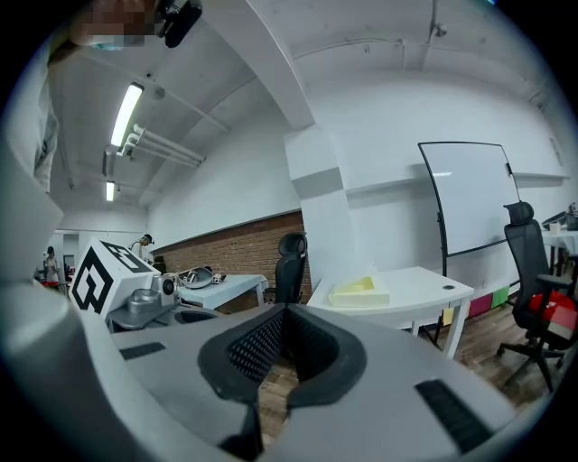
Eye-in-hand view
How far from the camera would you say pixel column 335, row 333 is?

about 2.5 inches

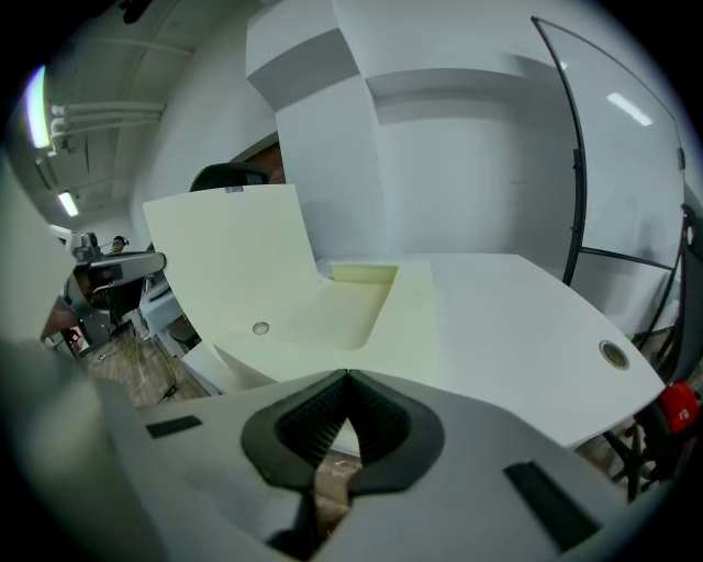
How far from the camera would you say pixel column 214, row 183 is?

about 13.7 inches

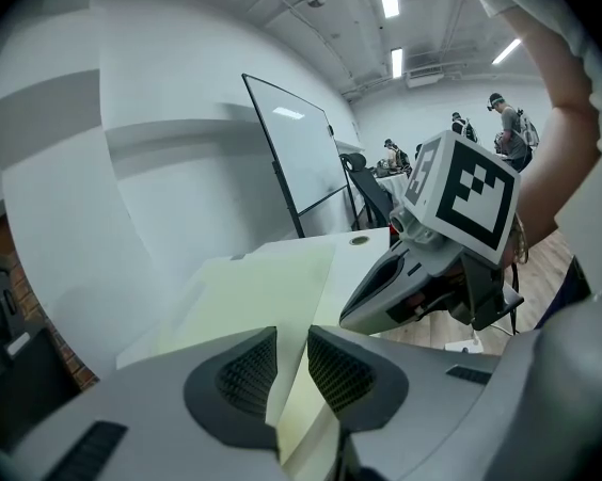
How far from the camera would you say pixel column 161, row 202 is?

about 22.0 inches

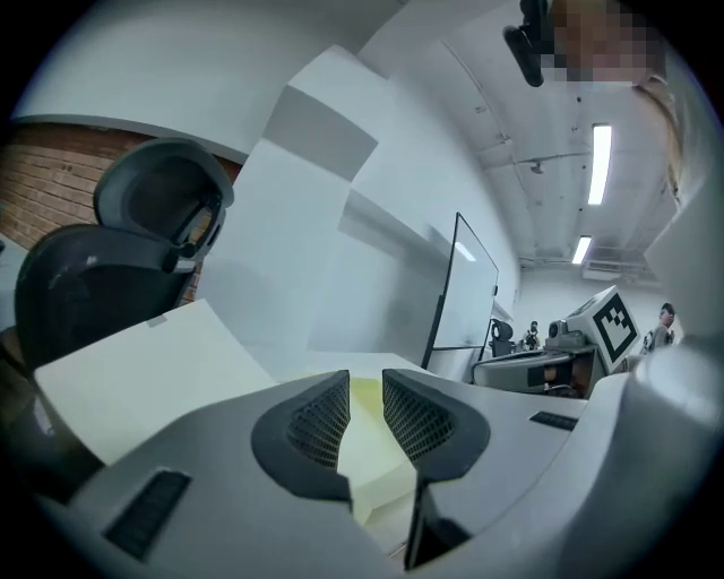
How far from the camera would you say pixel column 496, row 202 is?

about 79.8 inches

